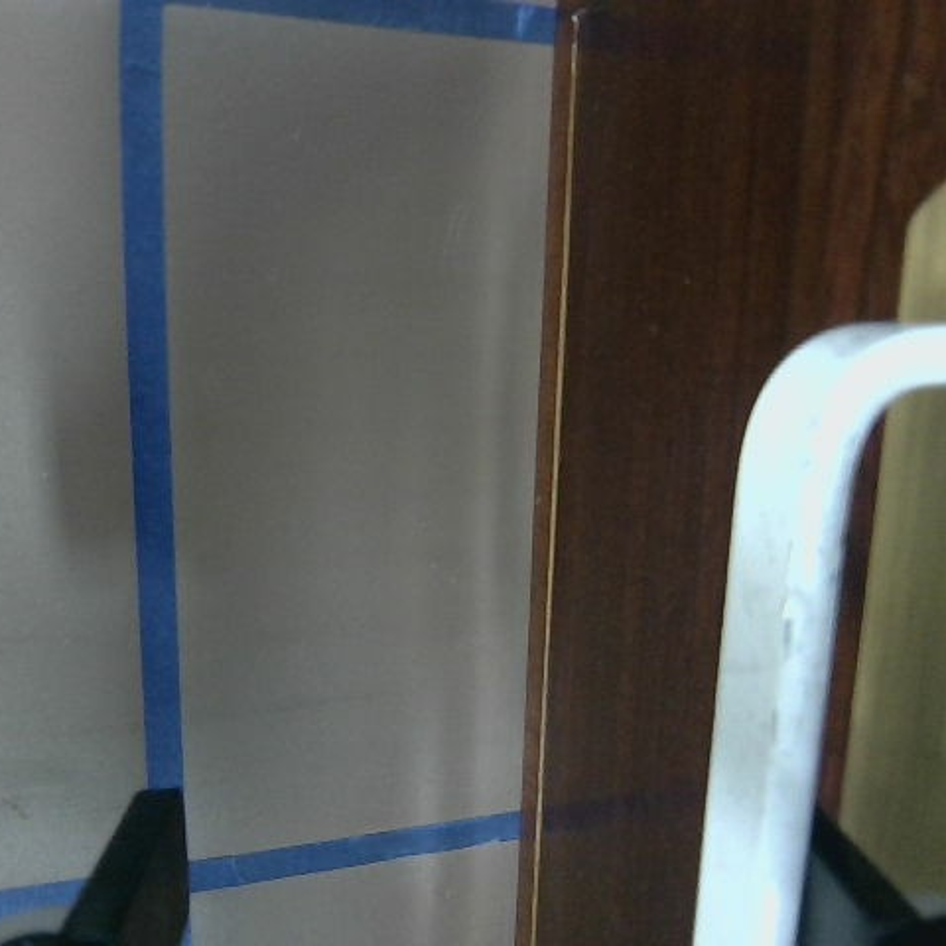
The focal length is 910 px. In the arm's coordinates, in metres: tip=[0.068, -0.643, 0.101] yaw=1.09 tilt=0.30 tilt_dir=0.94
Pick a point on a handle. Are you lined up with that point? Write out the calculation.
Handle: at (775, 651)
Going straight down, the gripper lands at: (319, 621)
Offset right in the picture ≈ 0.035 m
Offset up in the picture ≈ 0.036 m, ignoring height (the point only appears below the landing spot because of the viewpoint)
Picture right, in the arm's axes = (cos(yaw), sin(yaw)) = (cos(1.09), sin(1.09)) = (0.462, 0.887)
Picture up, in the arm's axes = (-sin(yaw), cos(yaw)) = (-0.887, 0.462)
Move = offset right × picture right + offset up × picture up = 0.035 × (0.462, 0.887) + 0.036 × (-0.887, 0.462) = (-0.016, 0.048) m
New position = tip + move = (0.068, -0.643) + (-0.016, 0.048) = (0.052, -0.595) m
Distance to move = √((-0.016)² + 0.048²) = 0.051 m
Lined up (within 0.02 m)? 0.051 ≥ 0.02, so no
